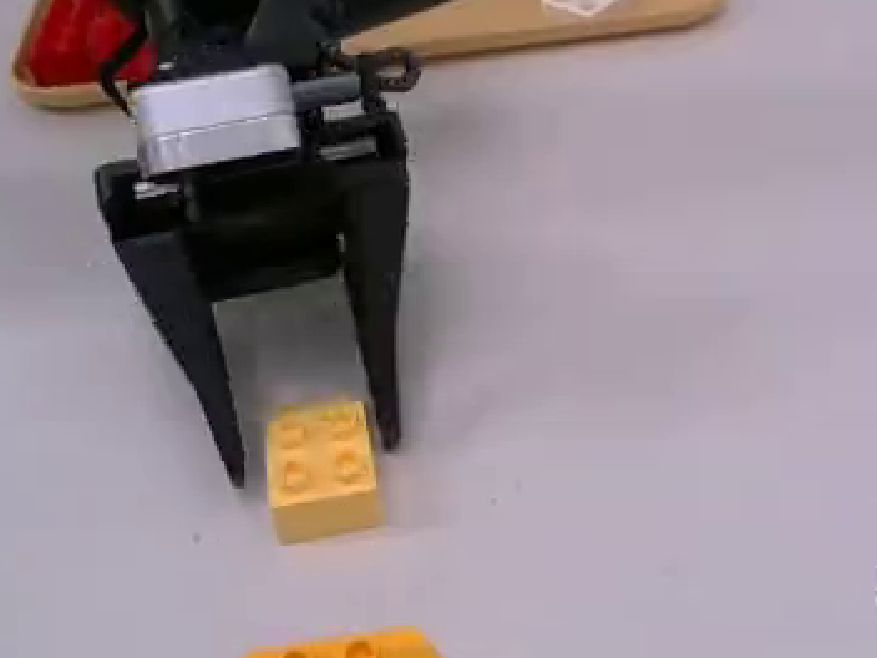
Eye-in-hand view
The fingertips would draw level with the yellow block near (320, 444) after a forward move of 16 cm.
The remaining forward travel before the fingers are even with the wooden tray near (502, 18) is 44 cm.
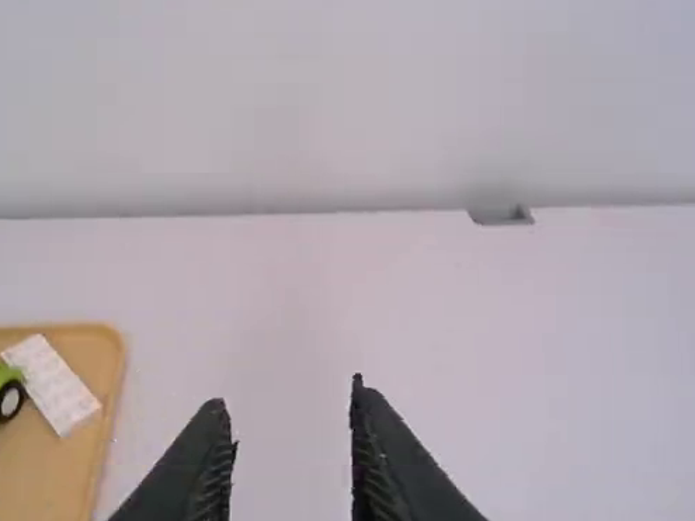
The fingertips would draw level with the black wheel near (10, 399) after a forward move of 21 cm.
The remaining forward travel before the fingers are even with the tray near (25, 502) is 15 cm.
